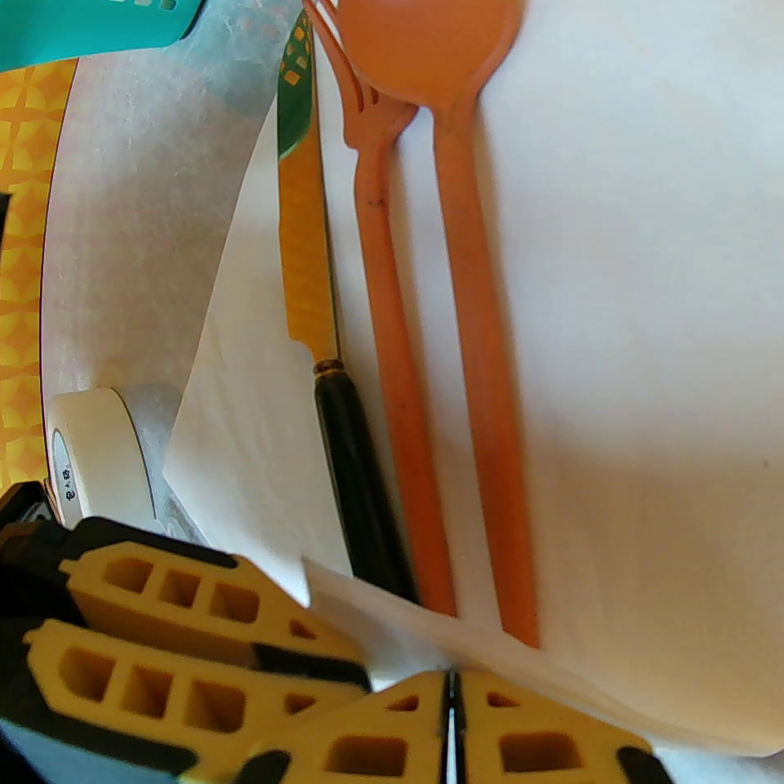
As seen in the photo, from the gripper the dark-handled knife at pixel column 354, row 459 is off to the left.
The dark-handled knife at pixel column 354, row 459 is the target; the vertical direction the orange fork at pixel column 391, row 336 needs to travel in the image is down.
For the dark-handled knife at pixel column 354, row 459 to get to the round-bowled spoon at pixel column 472, row 278, it must be dragged across the image to the right.
